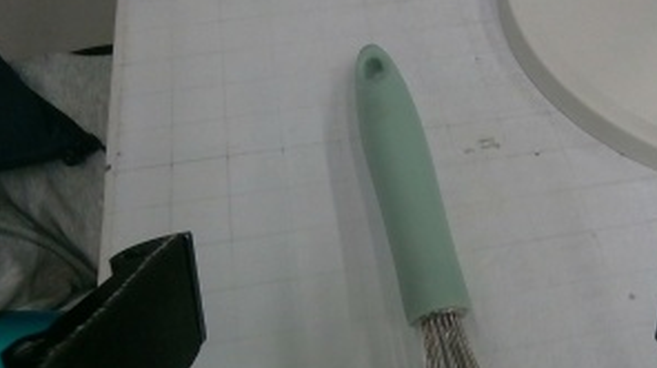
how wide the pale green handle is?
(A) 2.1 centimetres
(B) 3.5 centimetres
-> (A) 2.1 centimetres
